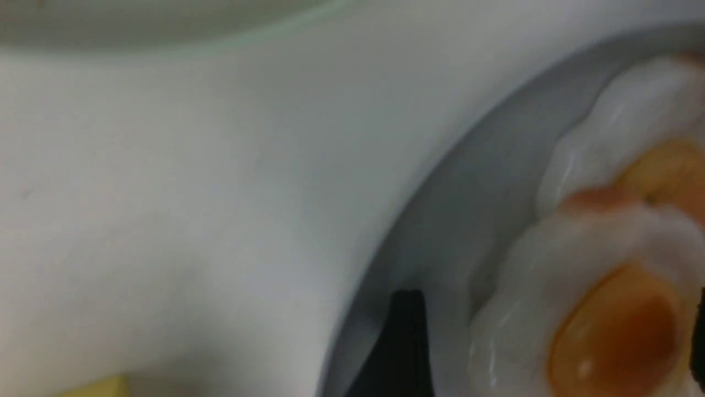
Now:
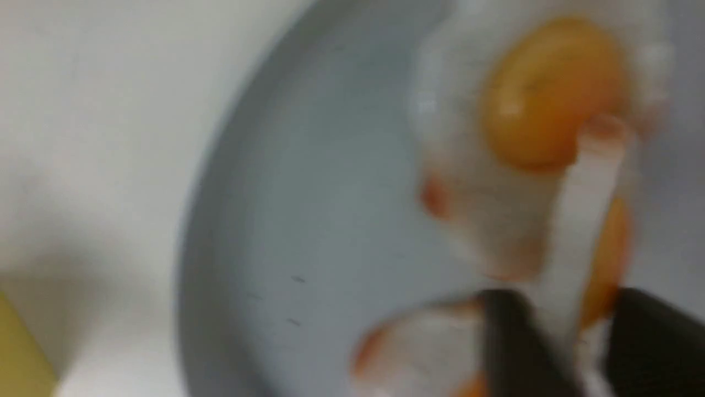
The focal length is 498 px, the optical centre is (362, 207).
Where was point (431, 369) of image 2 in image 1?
out of view
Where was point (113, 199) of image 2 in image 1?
[274, 287]
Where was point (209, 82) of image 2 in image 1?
[390, 178]
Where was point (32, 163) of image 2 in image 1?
[206, 243]
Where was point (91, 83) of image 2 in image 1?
[280, 168]
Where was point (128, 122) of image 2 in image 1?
[306, 210]
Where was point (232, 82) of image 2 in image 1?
[414, 181]
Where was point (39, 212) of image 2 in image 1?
[200, 294]
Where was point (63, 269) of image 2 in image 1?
[209, 358]
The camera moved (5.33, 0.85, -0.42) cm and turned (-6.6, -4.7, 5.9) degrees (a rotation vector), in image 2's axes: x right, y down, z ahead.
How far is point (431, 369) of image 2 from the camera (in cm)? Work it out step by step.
Match in image 1: out of view, so can't triangulate
Depth ≈ 14.6 cm
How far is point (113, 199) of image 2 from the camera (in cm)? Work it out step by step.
Match in image 1: (274, 287)
Lens distortion: small
Corrected for the turn = (274, 287) rotated by (6.6, 4.7, -5.9) degrees = (322, 235)
Shift in x = 322 - 113 = 209 px
Pixels from centre = 322 - 362 = -40 px
Depth = (focal length · move right - pixels from centre · move ahead) / shift = (498 · 5.33 - (-40) · (-0.42)) / 209 = (2654.34 - 16.8) / 209 = 2637.54 / 209 = 12.6 cm
